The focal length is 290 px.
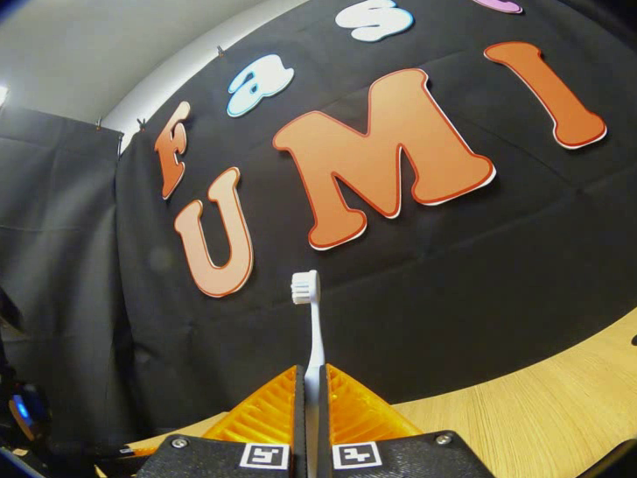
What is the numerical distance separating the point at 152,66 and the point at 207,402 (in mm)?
2274

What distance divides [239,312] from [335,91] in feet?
2.01

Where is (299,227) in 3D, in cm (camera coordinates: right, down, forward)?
(-3.8, -2.7, 56.2)

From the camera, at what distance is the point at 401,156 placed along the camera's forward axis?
449mm

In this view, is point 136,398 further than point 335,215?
Yes

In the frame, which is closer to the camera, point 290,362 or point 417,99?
point 417,99

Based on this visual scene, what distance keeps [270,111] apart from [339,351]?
62.8 cm

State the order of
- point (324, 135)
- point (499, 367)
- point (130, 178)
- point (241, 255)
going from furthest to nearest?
point (130, 178) > point (241, 255) > point (324, 135) > point (499, 367)

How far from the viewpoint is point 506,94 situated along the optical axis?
1.130ft

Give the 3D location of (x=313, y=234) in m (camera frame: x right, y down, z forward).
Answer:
(-0.009, -0.011, 0.543)

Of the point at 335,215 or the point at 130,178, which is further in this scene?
the point at 130,178

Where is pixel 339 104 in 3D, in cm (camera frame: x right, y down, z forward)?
(4.4, -30.9, 50.9)

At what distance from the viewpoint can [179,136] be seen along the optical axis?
84.3 cm

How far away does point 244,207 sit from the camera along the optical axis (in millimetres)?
646

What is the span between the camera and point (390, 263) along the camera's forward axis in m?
0.47

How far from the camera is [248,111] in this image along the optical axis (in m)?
0.66

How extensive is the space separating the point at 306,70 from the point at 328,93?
12.3 cm

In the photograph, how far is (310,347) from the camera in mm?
535

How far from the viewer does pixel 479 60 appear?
1.184 feet

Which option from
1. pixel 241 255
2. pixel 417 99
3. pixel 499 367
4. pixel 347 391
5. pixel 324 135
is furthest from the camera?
pixel 241 255

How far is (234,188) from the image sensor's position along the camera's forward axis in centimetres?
66.8

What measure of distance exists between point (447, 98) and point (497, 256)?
1.039 feet

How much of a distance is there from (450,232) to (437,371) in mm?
272
